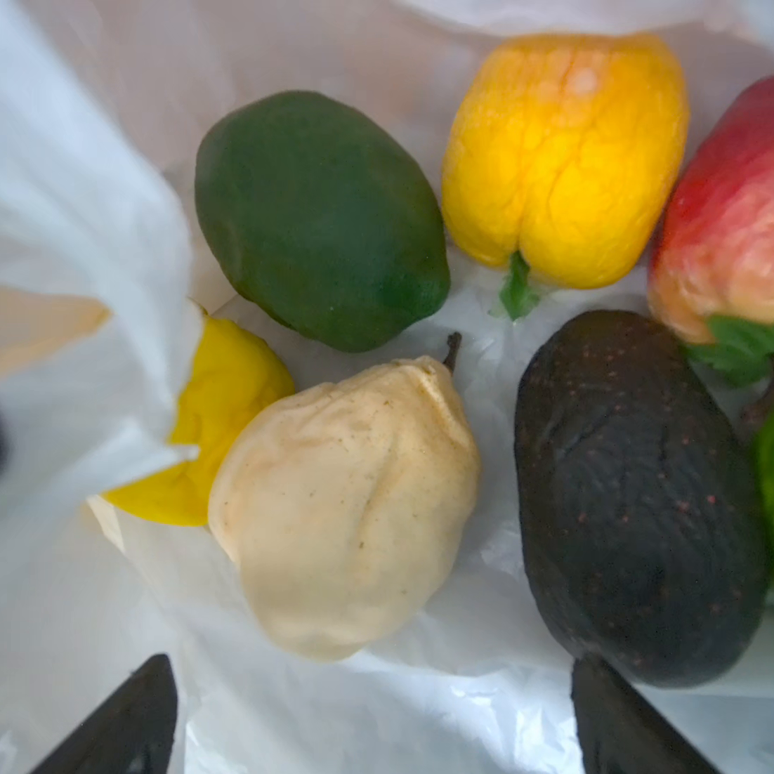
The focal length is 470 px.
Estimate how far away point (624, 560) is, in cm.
10.0
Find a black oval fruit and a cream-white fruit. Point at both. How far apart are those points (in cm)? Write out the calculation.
Black oval fruit: at (644, 539), depth ≈ 9.9 cm
Cream-white fruit: at (344, 493), depth ≈ 10.7 cm
Difference in the image plane ≈ 6.4 cm
Depth difference = 10.7 - 9.9 = 0.8 cm
Total distance = √(difference in the image plane² + depth difference²) = √(6.4² + 0.8²) = 6.4 cm
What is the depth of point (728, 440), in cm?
10.4
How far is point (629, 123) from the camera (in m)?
0.11
